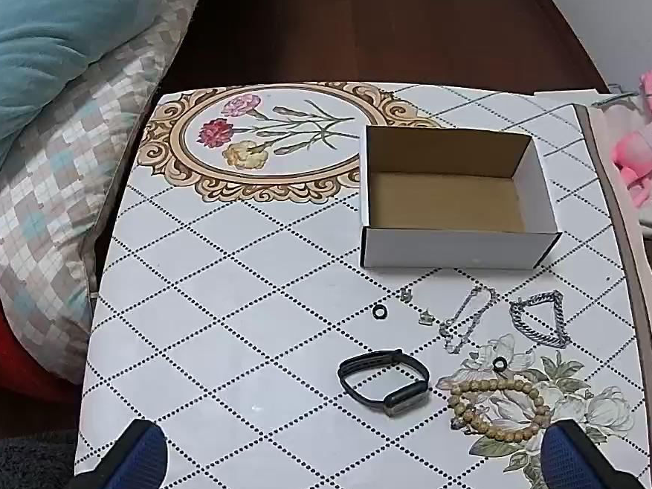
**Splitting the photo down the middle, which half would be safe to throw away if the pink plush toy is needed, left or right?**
left

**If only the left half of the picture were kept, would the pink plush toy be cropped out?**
yes

